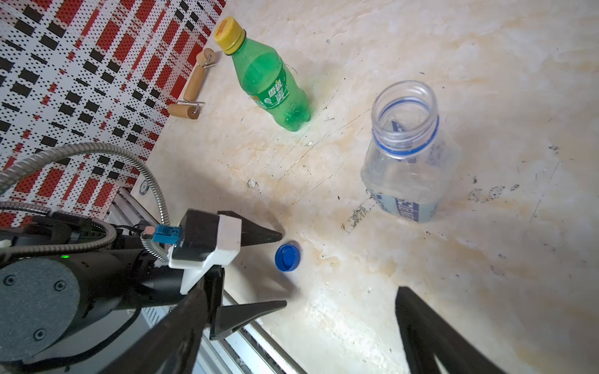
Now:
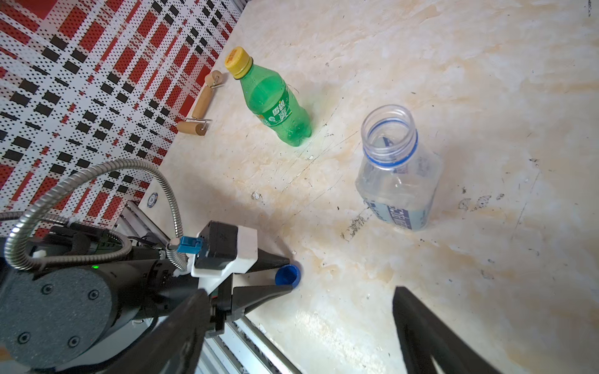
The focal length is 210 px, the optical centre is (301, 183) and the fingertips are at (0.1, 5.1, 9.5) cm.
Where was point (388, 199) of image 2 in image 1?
[398, 192]
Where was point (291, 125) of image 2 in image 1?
[289, 108]
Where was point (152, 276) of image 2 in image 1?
[137, 266]
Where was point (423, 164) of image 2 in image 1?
[434, 152]
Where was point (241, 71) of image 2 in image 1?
[232, 45]
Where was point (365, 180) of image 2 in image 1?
[372, 170]
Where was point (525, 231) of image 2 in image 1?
[541, 225]
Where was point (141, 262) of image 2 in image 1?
[125, 252]
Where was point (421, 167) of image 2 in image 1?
[432, 156]
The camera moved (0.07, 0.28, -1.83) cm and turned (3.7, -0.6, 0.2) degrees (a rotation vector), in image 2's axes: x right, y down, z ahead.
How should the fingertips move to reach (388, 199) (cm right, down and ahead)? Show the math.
In image 1: (398, 192)
Lens distortion: small
Without the rotation = (398, 192) rotated by (-3.7, 0.6, -0.2) degrees = (401, 205)
Parallax in x = 401 − 388 = 13 px
Pixels from centre = 401 − 301 = 100 px
Depth = (focal length × move right − pixels from centre × move ahead) ÷ parallax = (210 × 0.07 − 100 × (-1.83)) ÷ 13 = (14.7 − (-183)) ÷ 13 = 197.7 ÷ 13 = 15.2 cm
Right of the camera = (x − centre x) × depth ÷ focal length = (388 − 301) × 15.2 ÷ 210 = 6.3 cm
Down from the camera = (y − centre y) × depth ÷ focal length = (199 − 183) × 15.2 ÷ 210 = 1.2 cm
Offset = (right, down, depth) − fingertips = (6.3, 1.2, 15.2) − (0.1, 5.1, 9.5) = (6.2, -3.9, 5.7) cm
Is that point where the fingertips would close? no
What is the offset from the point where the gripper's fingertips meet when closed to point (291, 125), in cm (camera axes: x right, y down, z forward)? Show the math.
In image 1: (289, 108)
Lens distortion: small
Without the rotation = (289, 108) rotated by (-3.7, 0.6, -0.2) degrees = (291, 123)
Parallax in y = 123 − 125 = -2 px, too small to triangulate
Depth ≈ 32.3 cm
Right of the camera ≈ -1.5 cm
Down from the camera ≈ -8.4 cm
Offset = (right, down, depth) − fingertips = (-1.5, -8.4, 32.3) − (0.1, 5.1, 9.5) = (-1.6, -13.5, 22.8) cm
Is that point where the fingertips would close? no
